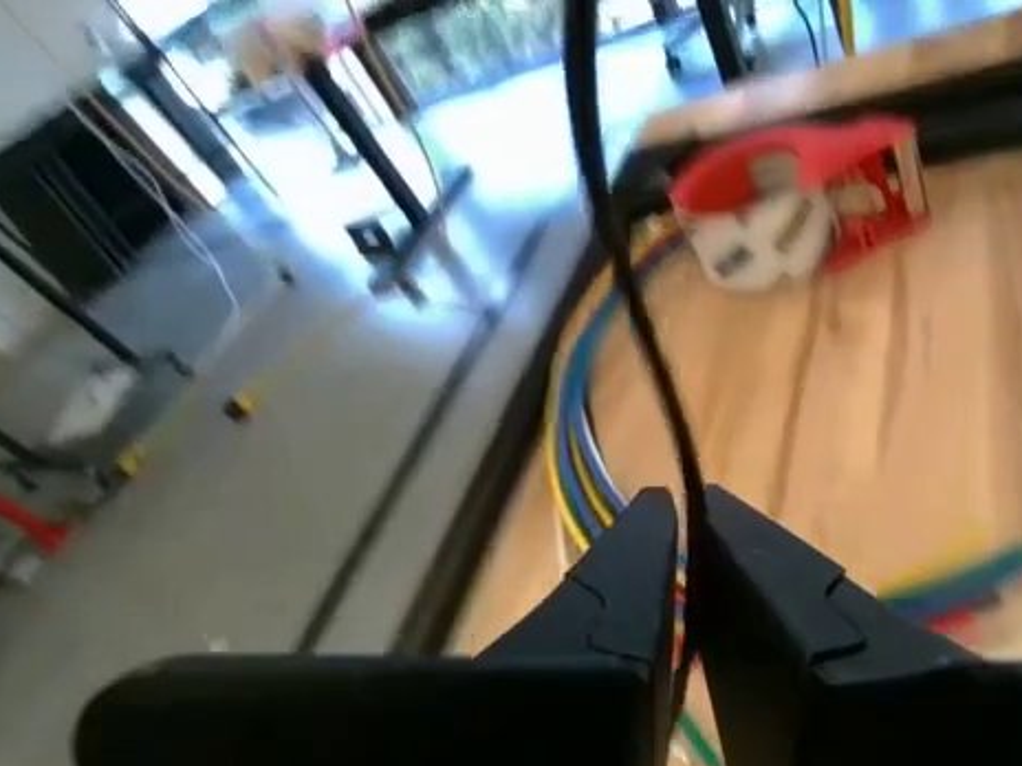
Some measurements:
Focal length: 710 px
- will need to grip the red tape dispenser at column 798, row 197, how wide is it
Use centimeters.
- Probably around 8.1 centimeters.
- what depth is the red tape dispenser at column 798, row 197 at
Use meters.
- Looks like 0.381 meters.
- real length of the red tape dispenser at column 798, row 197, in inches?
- Looks like 5.1 inches.
